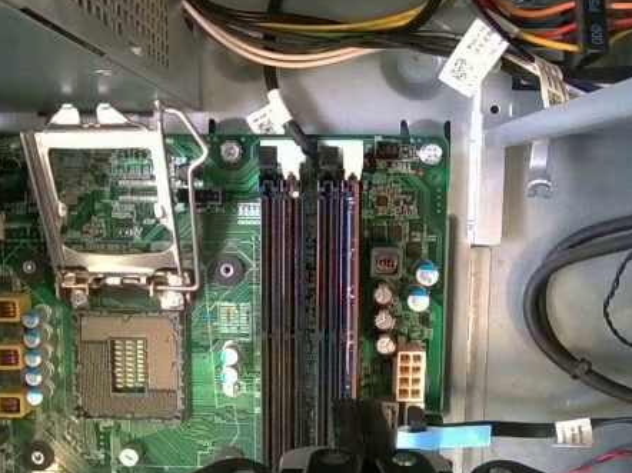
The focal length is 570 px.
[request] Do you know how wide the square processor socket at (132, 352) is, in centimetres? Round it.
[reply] 4 cm
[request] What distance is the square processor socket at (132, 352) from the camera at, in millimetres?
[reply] 213 mm
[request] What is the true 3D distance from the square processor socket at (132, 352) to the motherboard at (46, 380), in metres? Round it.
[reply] 0.04 m
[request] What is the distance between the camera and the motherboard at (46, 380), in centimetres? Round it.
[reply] 21 cm
